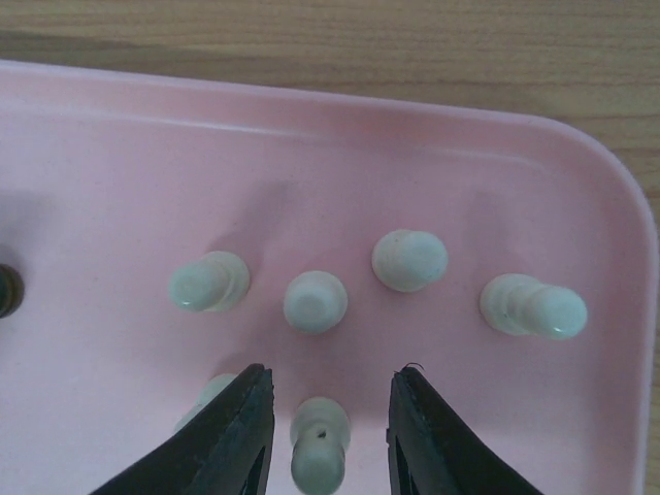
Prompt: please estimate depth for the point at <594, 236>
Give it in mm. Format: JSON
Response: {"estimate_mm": 106}

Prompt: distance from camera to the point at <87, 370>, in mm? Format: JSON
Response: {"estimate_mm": 108}

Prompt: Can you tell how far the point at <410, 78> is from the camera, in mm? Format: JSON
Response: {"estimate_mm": 114}

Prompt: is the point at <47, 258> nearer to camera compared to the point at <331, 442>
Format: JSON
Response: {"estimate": false}

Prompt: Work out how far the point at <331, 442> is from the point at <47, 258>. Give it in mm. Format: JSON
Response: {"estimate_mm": 90}

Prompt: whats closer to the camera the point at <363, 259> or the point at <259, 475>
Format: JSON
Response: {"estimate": "point at <259, 475>"}

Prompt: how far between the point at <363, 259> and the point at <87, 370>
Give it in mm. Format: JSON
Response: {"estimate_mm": 81}

